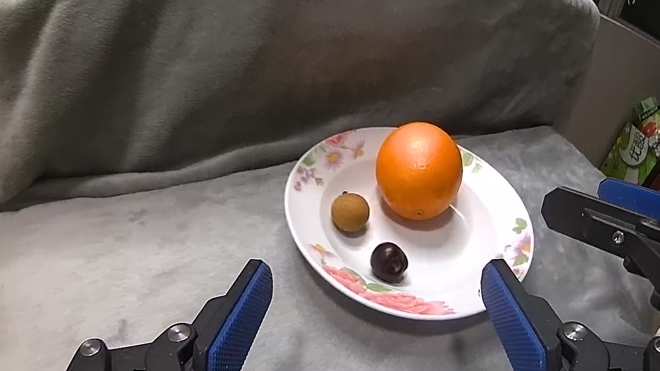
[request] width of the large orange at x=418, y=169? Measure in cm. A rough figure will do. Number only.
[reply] 6
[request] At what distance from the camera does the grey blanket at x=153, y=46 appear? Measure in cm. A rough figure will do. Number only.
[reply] 18
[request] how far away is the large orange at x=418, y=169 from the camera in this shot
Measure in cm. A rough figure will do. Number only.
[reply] 22
